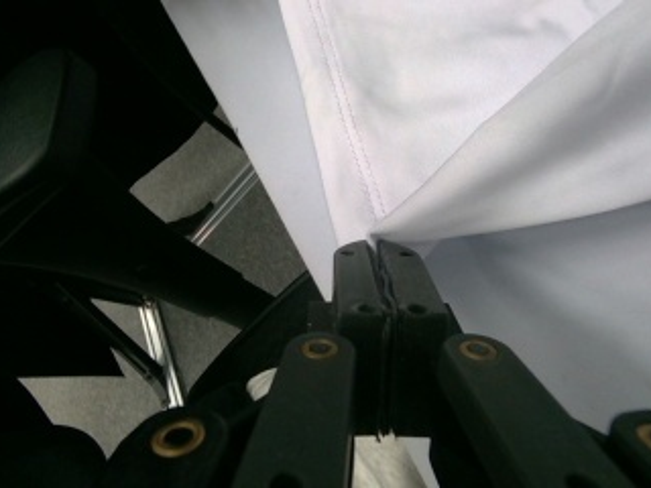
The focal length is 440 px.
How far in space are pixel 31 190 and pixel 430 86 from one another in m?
0.207

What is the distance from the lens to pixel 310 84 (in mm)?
167

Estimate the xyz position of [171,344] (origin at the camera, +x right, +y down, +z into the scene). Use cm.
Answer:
(-40.1, 26.3, 114.9)

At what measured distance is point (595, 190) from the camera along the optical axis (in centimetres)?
9.3

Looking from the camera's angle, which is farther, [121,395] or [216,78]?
[121,395]

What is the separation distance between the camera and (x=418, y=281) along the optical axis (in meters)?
0.089

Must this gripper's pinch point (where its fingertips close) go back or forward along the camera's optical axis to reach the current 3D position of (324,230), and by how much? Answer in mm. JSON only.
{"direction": "forward", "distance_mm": 39}

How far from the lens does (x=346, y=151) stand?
0.494 ft

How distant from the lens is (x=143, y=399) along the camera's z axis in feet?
3.704

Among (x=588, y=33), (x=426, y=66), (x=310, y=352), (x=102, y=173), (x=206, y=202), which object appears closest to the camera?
(x=310, y=352)

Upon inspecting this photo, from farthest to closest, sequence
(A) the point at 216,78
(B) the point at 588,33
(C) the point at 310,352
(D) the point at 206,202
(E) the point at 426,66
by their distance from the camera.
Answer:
(D) the point at 206,202 > (A) the point at 216,78 > (E) the point at 426,66 > (B) the point at 588,33 > (C) the point at 310,352

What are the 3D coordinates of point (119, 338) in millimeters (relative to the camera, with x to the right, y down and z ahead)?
(-520, 238, 1107)

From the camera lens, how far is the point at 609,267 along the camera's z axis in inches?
3.92

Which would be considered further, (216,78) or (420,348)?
(216,78)

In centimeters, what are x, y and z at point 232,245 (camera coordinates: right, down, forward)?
(-21.8, 0.2, 104.0)

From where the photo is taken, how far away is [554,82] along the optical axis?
0.094m

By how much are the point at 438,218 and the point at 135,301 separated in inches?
47.98

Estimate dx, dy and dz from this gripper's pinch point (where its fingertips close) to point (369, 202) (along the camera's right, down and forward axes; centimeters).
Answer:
(0.4, -2.2, 2.5)

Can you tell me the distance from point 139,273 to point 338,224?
0.259 meters

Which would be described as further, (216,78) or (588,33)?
(216,78)

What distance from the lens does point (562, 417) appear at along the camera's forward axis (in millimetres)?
55

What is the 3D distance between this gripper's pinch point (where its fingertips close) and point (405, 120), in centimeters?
5.7

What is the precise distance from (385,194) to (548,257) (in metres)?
0.050

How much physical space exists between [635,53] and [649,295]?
5.0cm

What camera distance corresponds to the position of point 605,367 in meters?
0.095

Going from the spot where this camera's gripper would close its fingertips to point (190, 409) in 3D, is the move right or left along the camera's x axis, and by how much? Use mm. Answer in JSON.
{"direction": "left", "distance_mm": 28}

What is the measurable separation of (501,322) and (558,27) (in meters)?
0.072
